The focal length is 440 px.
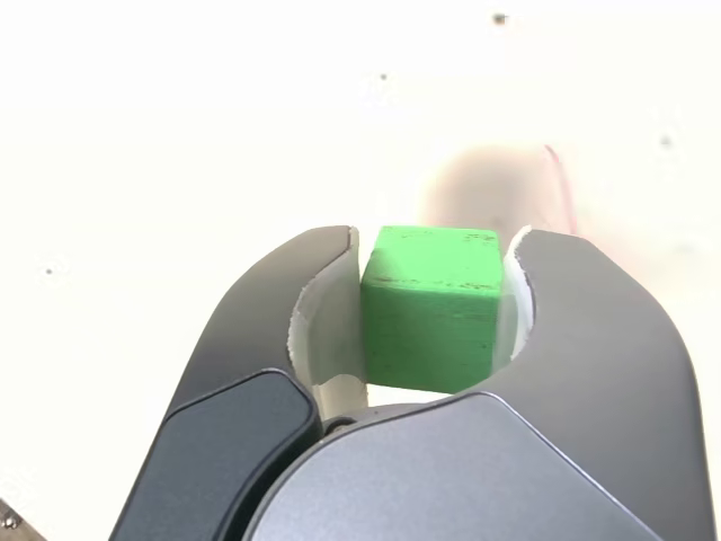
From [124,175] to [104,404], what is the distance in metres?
0.20

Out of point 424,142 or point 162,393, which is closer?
point 424,142

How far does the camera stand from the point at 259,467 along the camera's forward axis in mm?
61

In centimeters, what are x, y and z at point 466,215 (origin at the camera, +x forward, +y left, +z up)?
(23.3, -5.8, 2.9)

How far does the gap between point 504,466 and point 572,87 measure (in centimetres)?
19.6

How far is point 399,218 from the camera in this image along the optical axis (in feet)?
0.79

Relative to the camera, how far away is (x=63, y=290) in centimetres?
30.5

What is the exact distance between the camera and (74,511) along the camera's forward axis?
1.434 feet

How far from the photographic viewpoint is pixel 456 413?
0.06 meters

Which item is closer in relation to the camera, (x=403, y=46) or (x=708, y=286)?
(x=403, y=46)

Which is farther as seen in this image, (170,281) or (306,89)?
(170,281)

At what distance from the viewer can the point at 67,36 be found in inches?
8.82

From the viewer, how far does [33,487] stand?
427mm

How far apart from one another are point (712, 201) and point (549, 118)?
0.09 meters

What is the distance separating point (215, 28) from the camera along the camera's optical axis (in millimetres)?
211

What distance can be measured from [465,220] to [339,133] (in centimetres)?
8.0

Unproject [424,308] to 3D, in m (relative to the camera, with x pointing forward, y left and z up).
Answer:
(0.110, -0.017, -0.009)

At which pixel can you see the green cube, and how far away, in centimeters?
(432, 307), 10.9 centimeters
